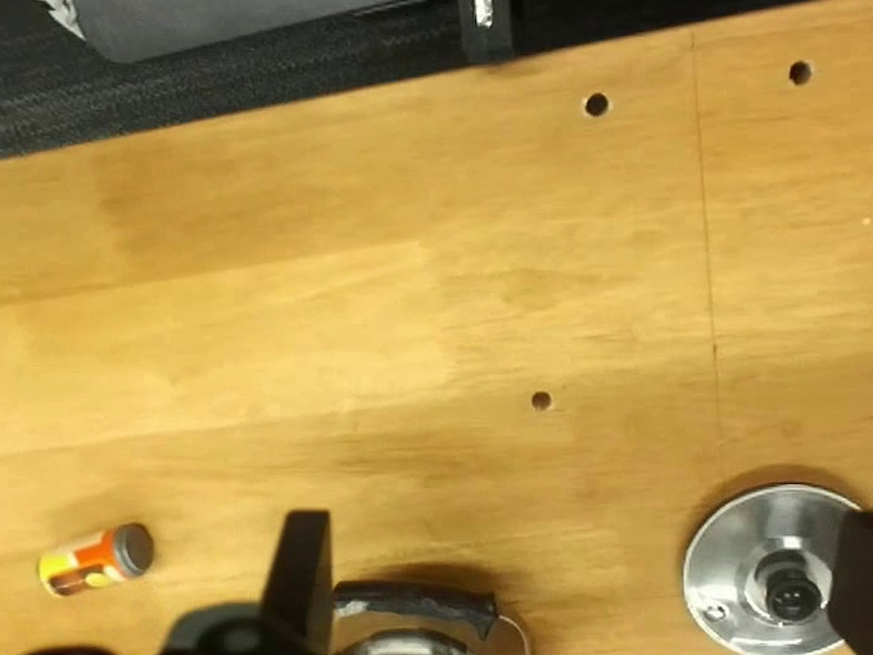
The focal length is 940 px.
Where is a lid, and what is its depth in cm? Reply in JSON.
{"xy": [760, 554], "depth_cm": 45.1}
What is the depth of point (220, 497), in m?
0.492
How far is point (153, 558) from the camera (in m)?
0.512
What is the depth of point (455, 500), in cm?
47.4
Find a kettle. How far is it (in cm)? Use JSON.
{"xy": [397, 646], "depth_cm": 43.6}
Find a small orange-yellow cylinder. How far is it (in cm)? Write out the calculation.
Pixel: (96, 560)
Edge pixels: (41, 582), (153, 542)
Size in the image = sqrt((153 - 41)^2 + (582 - 542)^2) = 119 px
Actual size ≈ 6.2 cm
Distance from the camera = focal length * actual size / size in the image = 940 * 6.2 / 119 = 49.0 cm
